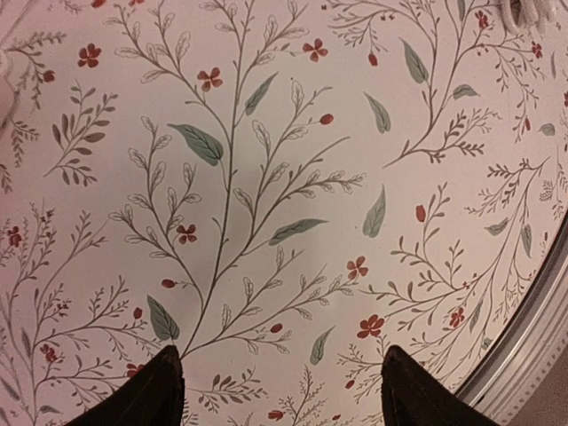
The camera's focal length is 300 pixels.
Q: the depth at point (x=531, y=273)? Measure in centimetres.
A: The depth is 20.6 cm.
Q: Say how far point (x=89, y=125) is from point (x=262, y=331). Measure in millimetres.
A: roughly 163 mm
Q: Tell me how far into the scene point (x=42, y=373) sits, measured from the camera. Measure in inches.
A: About 6.4 in from the camera.
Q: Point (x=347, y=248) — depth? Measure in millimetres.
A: Around 177 mm.
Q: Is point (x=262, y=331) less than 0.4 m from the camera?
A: Yes.
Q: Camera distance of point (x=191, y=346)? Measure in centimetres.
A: Estimated at 17.4 cm.
